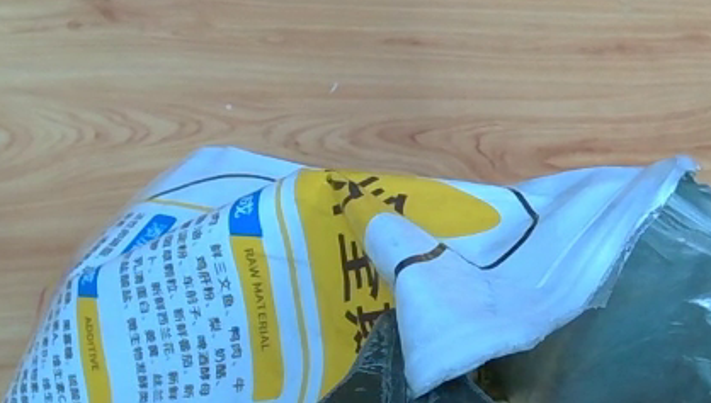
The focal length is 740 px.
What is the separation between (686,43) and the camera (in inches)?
20.01

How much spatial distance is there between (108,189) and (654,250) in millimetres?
324

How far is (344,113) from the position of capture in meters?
0.452

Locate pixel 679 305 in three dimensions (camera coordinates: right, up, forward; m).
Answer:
(0.077, -0.024, 0.167)

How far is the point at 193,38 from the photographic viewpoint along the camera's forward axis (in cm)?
46.0

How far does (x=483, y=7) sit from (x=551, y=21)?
4.8 centimetres

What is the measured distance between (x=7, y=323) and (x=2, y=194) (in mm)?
71

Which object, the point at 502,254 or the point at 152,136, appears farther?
the point at 152,136

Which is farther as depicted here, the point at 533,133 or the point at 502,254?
the point at 533,133

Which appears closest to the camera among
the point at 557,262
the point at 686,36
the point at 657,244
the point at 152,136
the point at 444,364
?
the point at 444,364

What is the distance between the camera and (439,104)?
0.463 meters

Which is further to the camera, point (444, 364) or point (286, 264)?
point (286, 264)

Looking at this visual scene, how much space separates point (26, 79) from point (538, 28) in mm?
318

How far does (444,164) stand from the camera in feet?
1.469

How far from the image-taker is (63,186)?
414mm

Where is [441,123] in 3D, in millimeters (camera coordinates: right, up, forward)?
(54, 48, 458)

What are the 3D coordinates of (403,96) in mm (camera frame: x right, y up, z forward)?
(31, 65, 463)

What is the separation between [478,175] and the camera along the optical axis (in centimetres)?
44.7

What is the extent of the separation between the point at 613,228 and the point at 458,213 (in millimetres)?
33

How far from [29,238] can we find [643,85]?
390 mm

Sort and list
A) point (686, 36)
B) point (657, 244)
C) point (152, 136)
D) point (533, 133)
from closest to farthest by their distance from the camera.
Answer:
point (657, 244) < point (152, 136) < point (533, 133) < point (686, 36)

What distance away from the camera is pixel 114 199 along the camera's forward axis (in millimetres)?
415

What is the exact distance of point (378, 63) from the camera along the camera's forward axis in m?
0.469
